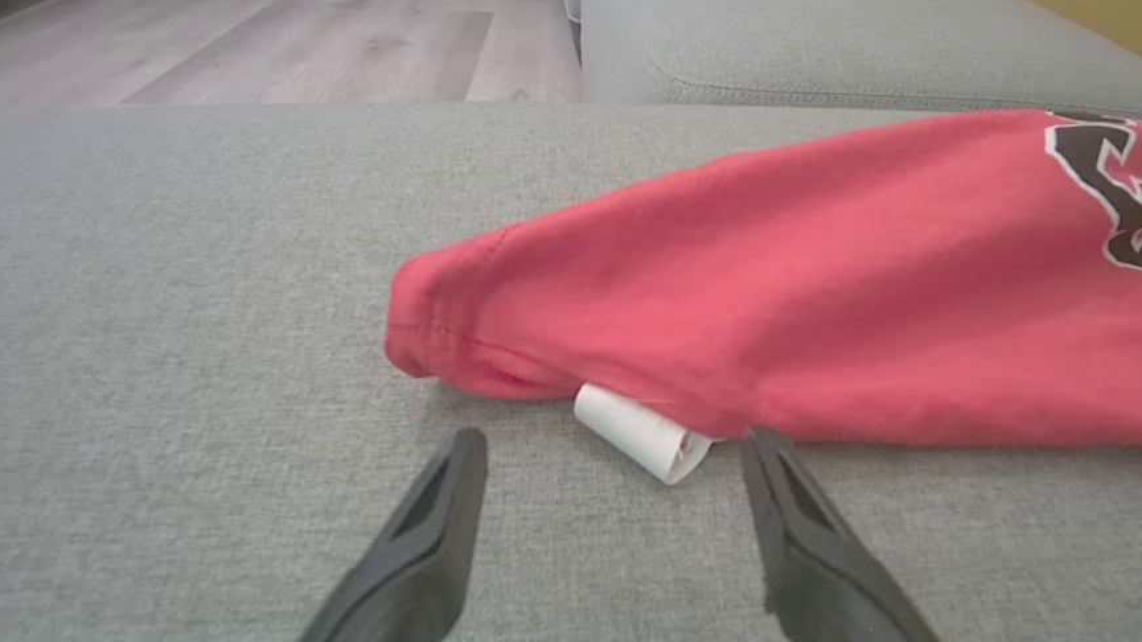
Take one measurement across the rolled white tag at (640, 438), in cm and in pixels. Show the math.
Physical span ≈ 3.1 cm
Opposite edges: (574, 406), (698, 466)
Span in the image = √((698 − 574)² + (466 − 406)²) = 138 px
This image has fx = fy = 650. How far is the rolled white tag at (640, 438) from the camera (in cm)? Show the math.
Distance from the camera = focal length × physical span / span in the image = 650 × 3.1 / 138 = 14.6 cm
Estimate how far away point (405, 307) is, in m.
0.139
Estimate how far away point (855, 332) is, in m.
0.159
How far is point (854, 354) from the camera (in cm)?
15.9
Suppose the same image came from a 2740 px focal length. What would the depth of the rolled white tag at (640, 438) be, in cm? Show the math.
Distance from the camera = focal length × physical span / span in the image = 2740 × 3.1 / 138 = 61.6 cm
